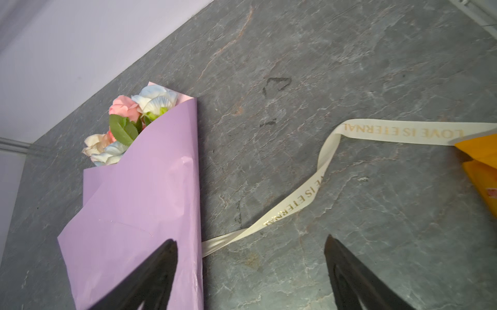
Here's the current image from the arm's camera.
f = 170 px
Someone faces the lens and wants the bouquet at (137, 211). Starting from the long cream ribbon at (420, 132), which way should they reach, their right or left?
Right
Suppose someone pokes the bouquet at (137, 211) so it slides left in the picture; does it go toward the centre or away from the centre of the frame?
Away from the centre
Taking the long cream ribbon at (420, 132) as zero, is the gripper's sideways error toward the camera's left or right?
Left
